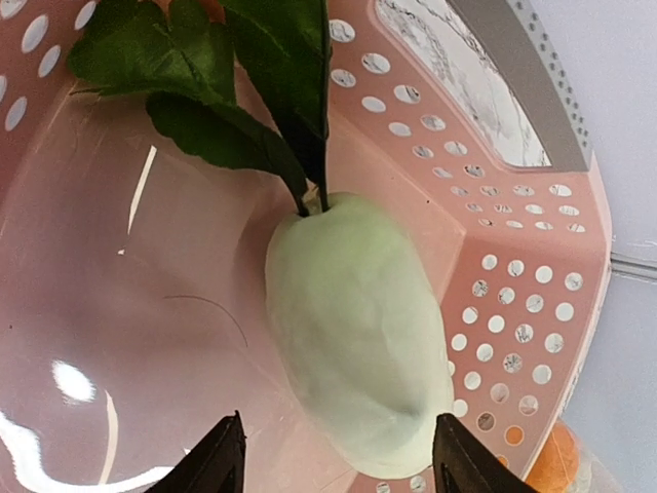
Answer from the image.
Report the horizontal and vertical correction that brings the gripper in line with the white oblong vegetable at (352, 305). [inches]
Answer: 0.1 to the right; 1.4 up
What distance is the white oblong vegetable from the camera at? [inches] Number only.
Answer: 3.6
